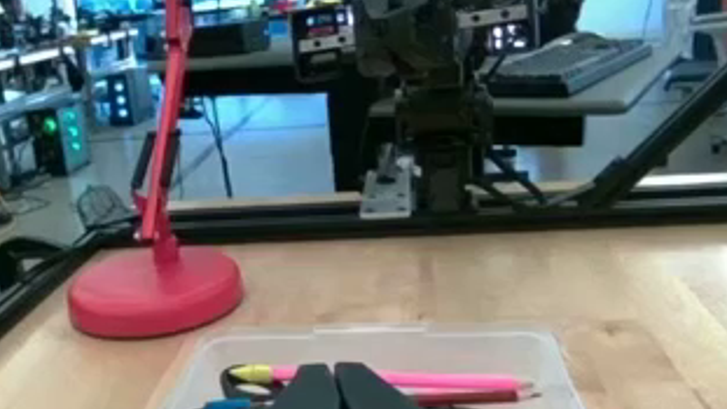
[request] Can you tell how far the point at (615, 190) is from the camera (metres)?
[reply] 0.777
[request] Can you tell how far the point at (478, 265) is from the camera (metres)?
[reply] 0.686
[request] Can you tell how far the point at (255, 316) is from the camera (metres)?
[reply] 0.599
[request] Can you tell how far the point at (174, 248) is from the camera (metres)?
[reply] 0.647
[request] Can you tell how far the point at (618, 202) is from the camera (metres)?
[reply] 0.782
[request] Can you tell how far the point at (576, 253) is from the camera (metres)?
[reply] 0.699
